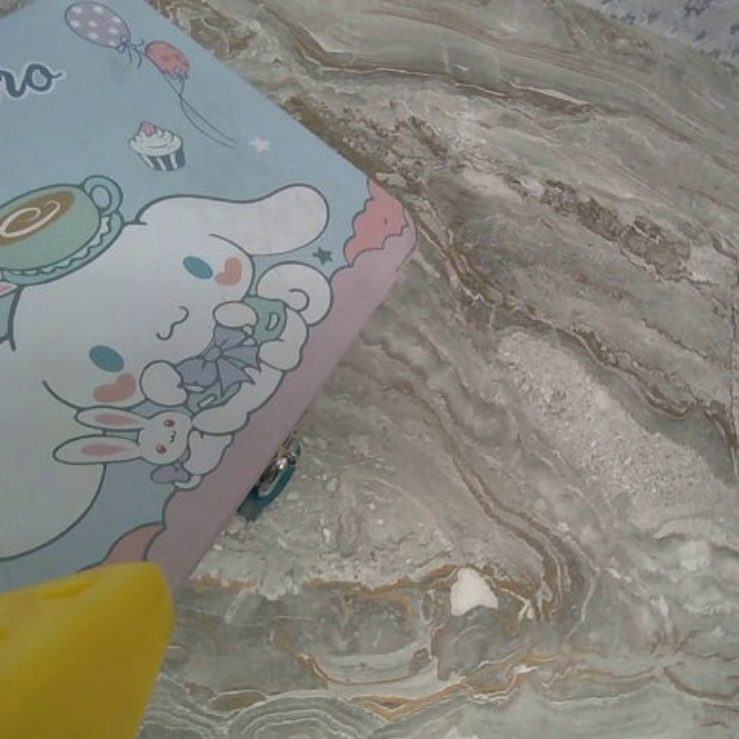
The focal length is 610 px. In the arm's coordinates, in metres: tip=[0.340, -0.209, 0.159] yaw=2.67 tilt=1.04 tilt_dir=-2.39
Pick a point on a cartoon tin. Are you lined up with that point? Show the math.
Cartoon tin: at (130, 310)
Where the gripper would land if it went straight down: (250, 643)
Offset right in the image ~ -0.058 m
Offset up in the image ~ 0.070 m
Image right, in the arm's axes = (cos(yaw), sin(yaw)) = (cos(2.67), sin(2.67)) = (-0.891, 0.454)
Image up, in the arm's axes = (-sin(yaw), cos(yaw)) = (-0.454, -0.891)
Move = offset right * image right + offset up * image up = -0.058 * (-0.891, 0.454) + 0.070 * (-0.454, -0.891) = (0.020, -0.089) m
Target = tip + move = (0.340, -0.209) + (0.020, -0.089) = (0.360, -0.298) m
Distance to move = sqrt(0.020**2 + (-0.089)**2) = 0.091 m
Lined up (within 0.02 m)? 0.091 >= 0.02, so no
